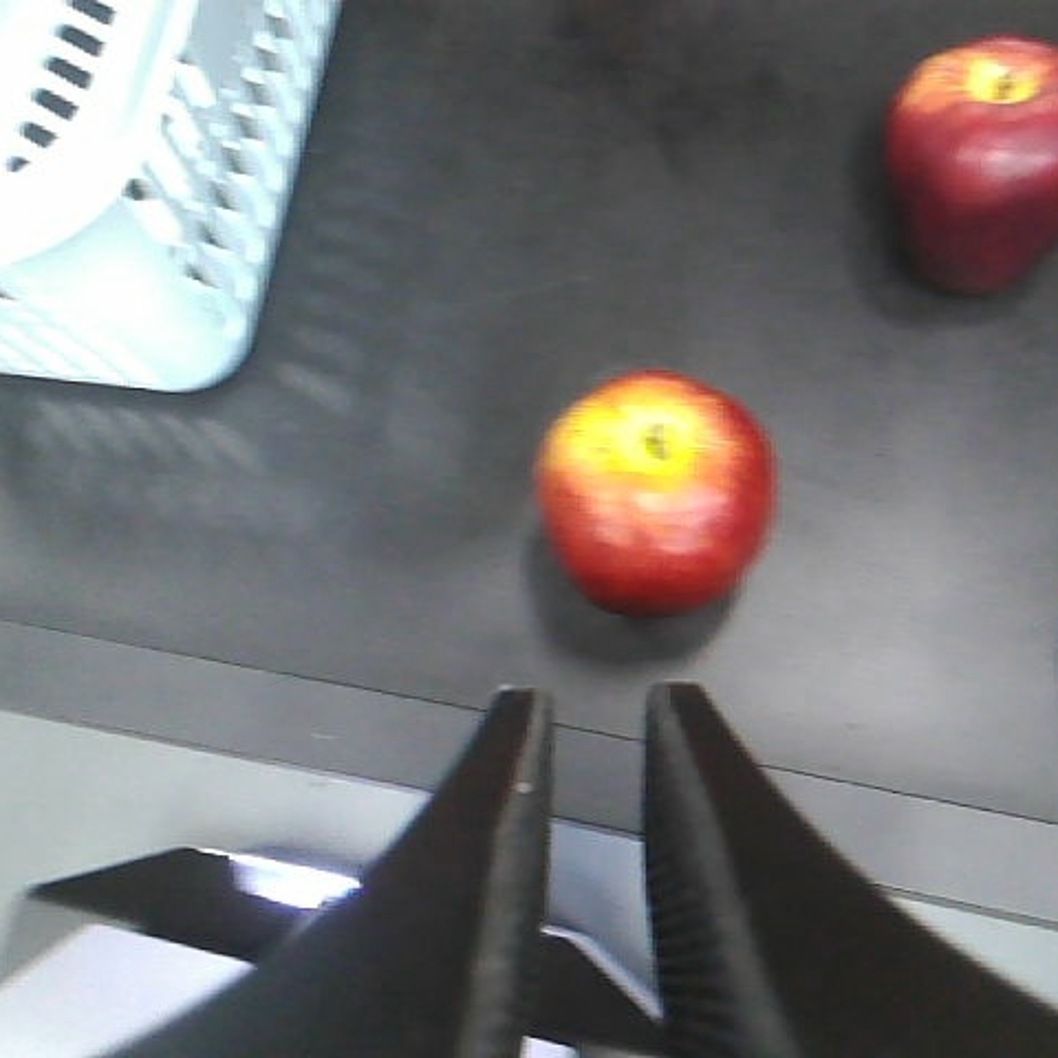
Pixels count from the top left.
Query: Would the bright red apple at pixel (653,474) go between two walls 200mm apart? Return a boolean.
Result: True
